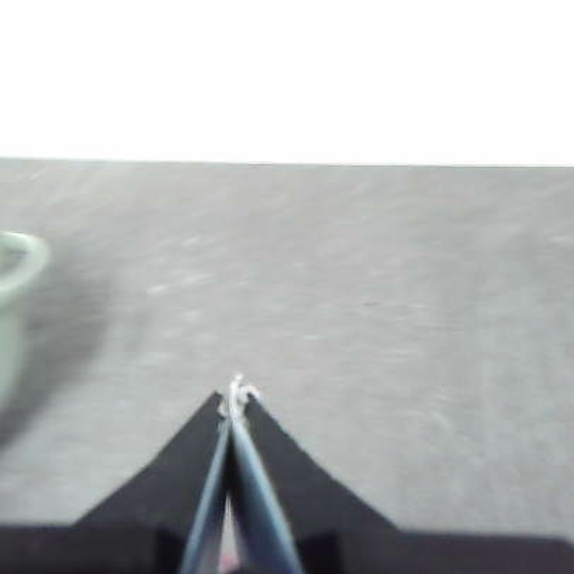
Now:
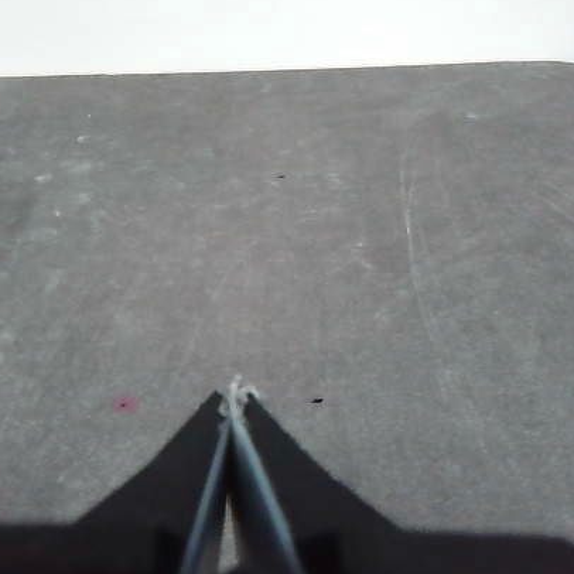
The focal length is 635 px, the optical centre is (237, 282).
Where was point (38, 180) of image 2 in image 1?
[154, 291]
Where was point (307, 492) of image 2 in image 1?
on the gripper
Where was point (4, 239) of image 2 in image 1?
[126, 360]
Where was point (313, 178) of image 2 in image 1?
[399, 309]
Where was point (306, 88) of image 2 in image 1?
[397, 190]
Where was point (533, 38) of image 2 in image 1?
out of view
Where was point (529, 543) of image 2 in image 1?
on the gripper
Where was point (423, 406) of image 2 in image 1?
out of view
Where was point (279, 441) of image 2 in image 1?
on the gripper
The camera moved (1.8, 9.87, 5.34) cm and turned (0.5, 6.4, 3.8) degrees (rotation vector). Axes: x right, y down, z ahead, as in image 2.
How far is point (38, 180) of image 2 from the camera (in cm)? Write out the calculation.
Match in image 1: (154, 291)
Lens distortion: small
With the camera's turn undone = (154, 291) rotated by (-0.5, -6.4, -3.8) degrees = (81, 305)
Disparity in y = 305 - 180 = 125 px
Pixels from centre = 305 - 282 = 23 px
Depth = (focal length * move down - pixels from centre * move ahead) / disparity = (635 * 9.87 - 23 * 5.34) / 125 = (6267.45 - 122.82) / 125 = 6144.63 / 125 = 49.2 cm
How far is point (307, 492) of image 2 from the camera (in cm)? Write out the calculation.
Match in image 1: it moves with the camera, so can't triangulate
Depth by eye ≈ 8.8 cm
